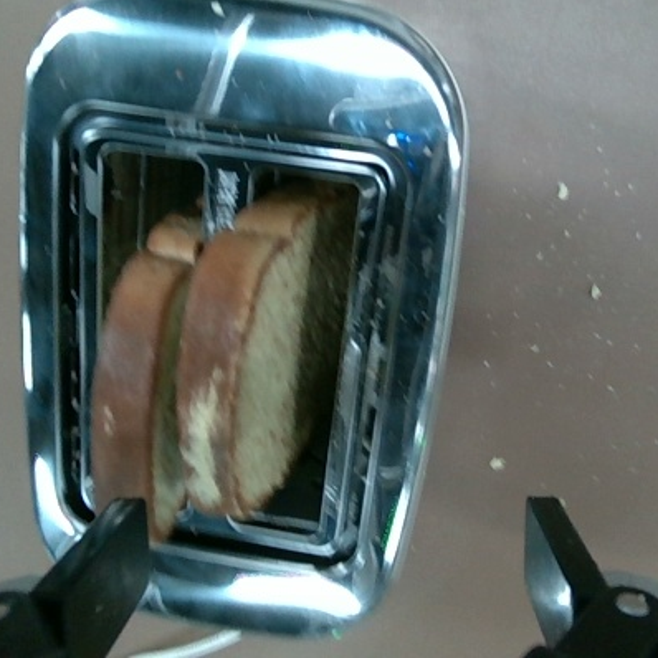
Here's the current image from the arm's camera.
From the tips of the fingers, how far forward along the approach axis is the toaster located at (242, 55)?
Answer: ~4.3 cm.
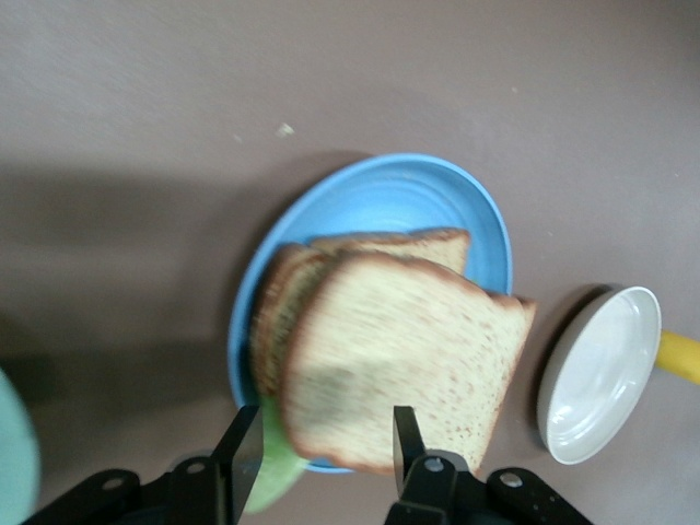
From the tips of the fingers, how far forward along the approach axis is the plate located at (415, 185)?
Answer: ~10.1 cm.
